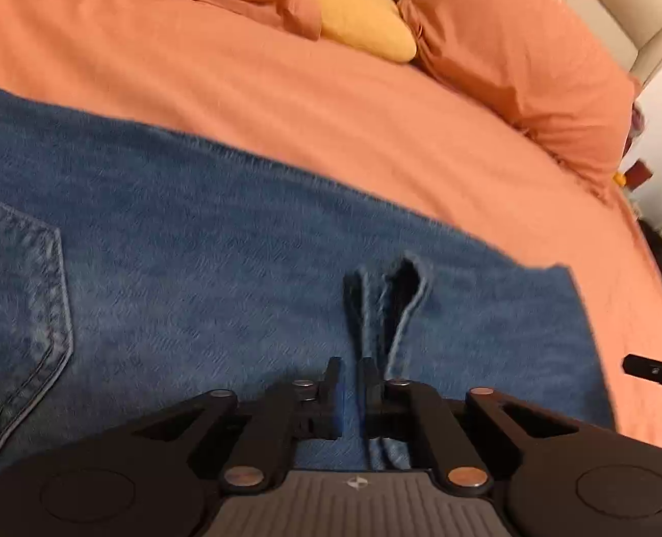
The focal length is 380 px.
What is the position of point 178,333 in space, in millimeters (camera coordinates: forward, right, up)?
(158, -69, -29)

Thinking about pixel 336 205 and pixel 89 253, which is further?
pixel 336 205

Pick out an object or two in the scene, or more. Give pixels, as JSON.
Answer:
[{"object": "back pocket", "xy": [3, 317]}]

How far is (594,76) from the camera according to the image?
567mm

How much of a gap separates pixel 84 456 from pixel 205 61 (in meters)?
0.341

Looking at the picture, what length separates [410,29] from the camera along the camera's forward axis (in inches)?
20.24

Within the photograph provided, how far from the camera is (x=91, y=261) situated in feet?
0.499

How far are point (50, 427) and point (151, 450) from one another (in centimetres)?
8.6

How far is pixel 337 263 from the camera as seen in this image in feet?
0.749

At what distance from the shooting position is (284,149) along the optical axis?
277 millimetres

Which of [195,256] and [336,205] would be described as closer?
[195,256]

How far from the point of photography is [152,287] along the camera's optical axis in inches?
6.42

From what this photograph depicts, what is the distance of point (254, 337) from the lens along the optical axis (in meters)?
0.176

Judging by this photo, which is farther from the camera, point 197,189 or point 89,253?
point 197,189

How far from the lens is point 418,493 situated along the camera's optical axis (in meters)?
0.055

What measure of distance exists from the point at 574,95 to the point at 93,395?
0.818 m

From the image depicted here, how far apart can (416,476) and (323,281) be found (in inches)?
6.31

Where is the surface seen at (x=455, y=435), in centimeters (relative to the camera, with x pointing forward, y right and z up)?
(7.2, 2.6, -3.6)
